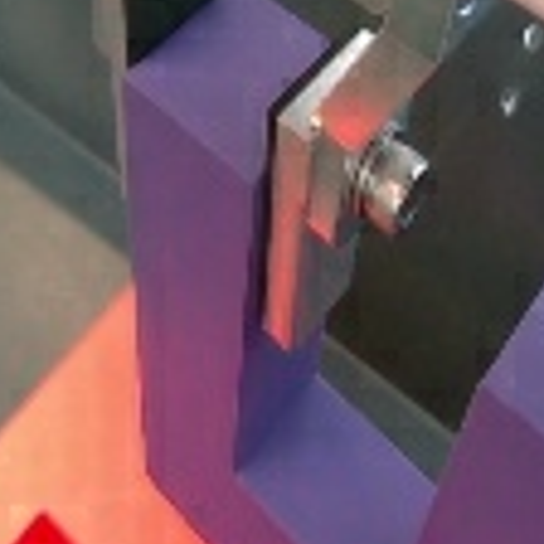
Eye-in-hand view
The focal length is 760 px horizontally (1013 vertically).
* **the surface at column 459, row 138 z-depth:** 32 cm
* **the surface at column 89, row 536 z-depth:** 27 cm
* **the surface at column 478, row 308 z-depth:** 34 cm
